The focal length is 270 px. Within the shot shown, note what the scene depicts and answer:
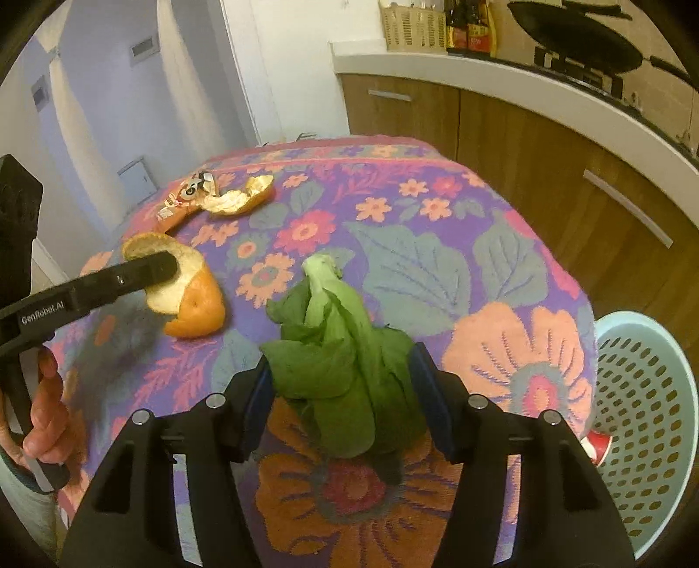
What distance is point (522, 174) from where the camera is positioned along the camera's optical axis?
31.0 cm

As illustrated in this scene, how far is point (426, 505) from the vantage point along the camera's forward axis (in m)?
0.08

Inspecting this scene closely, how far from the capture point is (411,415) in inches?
4.02

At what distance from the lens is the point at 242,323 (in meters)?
0.16

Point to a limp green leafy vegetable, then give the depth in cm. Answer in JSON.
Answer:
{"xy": [336, 349], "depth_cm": 10.8}

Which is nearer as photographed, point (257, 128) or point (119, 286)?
point (119, 286)

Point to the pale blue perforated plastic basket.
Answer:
(646, 393)

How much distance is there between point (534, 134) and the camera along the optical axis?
0.25 m

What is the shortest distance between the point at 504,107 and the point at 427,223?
268 mm

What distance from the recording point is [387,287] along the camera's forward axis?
6.20 inches

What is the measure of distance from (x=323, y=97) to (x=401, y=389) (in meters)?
0.73

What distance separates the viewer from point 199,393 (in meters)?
0.13

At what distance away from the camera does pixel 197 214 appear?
0.26 metres

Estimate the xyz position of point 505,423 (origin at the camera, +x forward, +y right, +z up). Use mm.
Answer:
(61, 46, -41)

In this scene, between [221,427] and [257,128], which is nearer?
[221,427]

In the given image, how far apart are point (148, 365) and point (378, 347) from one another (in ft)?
0.53

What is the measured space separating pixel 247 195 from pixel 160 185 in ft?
6.62

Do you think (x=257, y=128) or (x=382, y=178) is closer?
(x=382, y=178)

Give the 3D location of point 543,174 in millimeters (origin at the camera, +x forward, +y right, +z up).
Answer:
(276, 268, 150)
